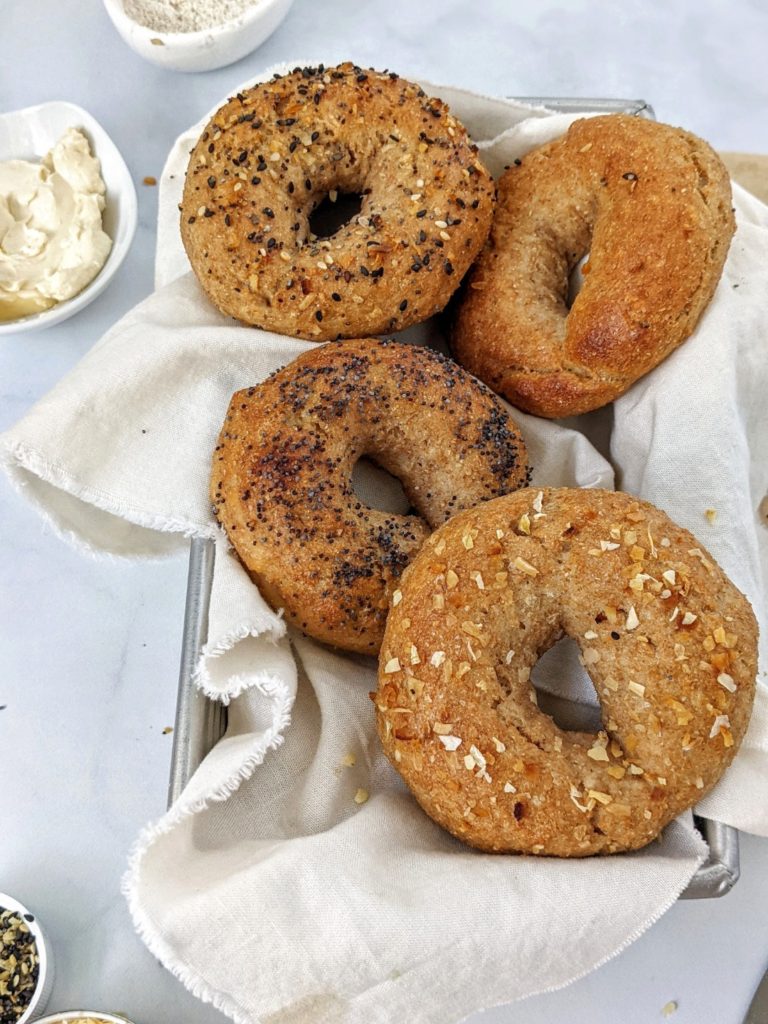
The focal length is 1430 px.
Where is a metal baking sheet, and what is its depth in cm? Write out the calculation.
Position in the image: (211, 717)
Endpoints: (168, 803), (653, 115)
Span in the image = √((653 - 168)² + (803 - 115)²) = 842 px
True span ≈ 23.9 cm
Distance = focal length · true span / span in the image = 1430 · 23.9 / 842 = 40.6 cm
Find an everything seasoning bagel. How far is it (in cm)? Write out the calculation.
Position in the image: (624, 648)
Endpoints: (384, 750), (740, 596)
Span in the image = √((740 - 384)² + (750 - 596)²) = 388 px
True span ≈ 10.2 cm
Distance = focal length · true span / span in the image = 1430 · 10.2 / 388 = 37.6 cm
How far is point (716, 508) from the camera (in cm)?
41.7
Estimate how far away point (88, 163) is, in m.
0.504
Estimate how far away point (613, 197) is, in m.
0.431
